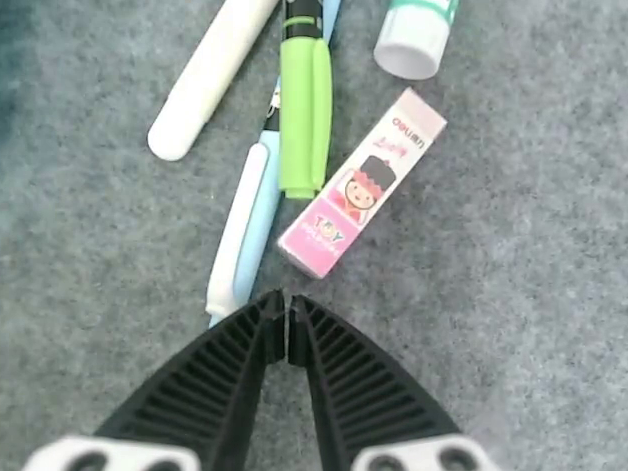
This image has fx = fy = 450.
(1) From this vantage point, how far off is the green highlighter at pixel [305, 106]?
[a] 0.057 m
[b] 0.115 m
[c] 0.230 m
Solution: b
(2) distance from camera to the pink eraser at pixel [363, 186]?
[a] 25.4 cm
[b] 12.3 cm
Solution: b
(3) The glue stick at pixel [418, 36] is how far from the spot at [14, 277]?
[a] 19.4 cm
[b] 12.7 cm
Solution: b
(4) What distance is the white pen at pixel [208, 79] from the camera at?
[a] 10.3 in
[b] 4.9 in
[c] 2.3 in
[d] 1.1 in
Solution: b
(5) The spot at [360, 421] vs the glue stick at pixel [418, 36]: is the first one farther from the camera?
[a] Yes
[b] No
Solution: b
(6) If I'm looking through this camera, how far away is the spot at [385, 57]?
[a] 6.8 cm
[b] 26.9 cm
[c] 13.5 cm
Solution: c
